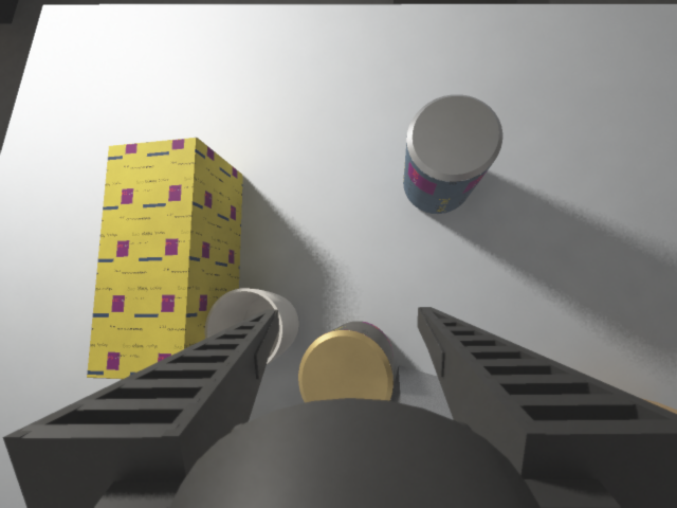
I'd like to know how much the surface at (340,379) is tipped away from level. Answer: 0°
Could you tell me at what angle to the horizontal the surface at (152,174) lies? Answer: 0°
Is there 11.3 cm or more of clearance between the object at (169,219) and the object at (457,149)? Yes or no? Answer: Yes
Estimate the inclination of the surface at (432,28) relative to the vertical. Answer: 90°
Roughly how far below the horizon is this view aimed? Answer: 78°
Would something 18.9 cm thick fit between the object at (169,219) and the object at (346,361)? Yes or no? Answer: No
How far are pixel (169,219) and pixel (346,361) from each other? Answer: 20.8 cm
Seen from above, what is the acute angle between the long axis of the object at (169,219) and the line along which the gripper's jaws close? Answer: 89°
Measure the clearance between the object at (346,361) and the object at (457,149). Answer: 13.6 cm
